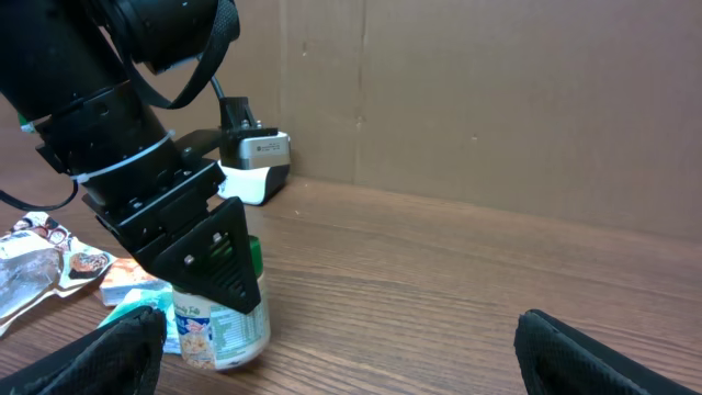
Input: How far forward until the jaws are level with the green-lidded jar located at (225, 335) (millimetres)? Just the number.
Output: 110
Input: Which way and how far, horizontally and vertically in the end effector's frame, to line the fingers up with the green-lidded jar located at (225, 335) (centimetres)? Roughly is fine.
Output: 9 to the left / 12 down
